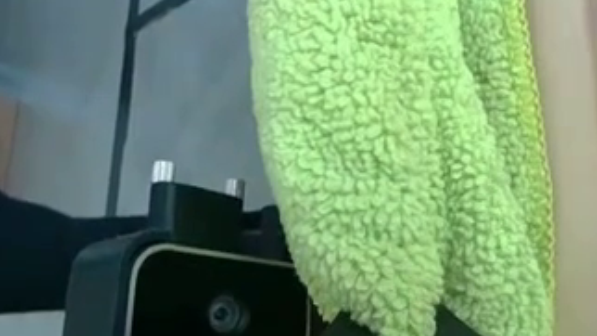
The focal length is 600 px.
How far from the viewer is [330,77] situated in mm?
106

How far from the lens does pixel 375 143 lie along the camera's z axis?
0.10m

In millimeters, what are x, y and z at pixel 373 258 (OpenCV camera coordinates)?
(12, 14, 92)

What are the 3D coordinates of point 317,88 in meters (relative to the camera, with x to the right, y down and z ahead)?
(0.004, -0.014, 0.106)

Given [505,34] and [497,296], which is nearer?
[497,296]

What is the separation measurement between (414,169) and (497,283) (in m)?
0.02

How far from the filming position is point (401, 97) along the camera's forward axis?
0.11 m

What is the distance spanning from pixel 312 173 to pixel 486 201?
0.104 ft

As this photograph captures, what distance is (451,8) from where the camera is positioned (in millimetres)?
122

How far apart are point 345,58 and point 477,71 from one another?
37 millimetres

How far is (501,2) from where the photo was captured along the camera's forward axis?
13.5cm

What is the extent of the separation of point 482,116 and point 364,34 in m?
0.03

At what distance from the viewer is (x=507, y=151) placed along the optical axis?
12.4cm

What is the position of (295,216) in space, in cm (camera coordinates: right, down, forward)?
(0.0, 0.8, 10.0)

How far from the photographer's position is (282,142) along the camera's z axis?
10.5cm

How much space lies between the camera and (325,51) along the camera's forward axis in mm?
108

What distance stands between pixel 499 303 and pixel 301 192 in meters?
0.04

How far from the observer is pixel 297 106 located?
106 millimetres

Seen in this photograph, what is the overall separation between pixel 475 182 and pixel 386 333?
0.115 feet
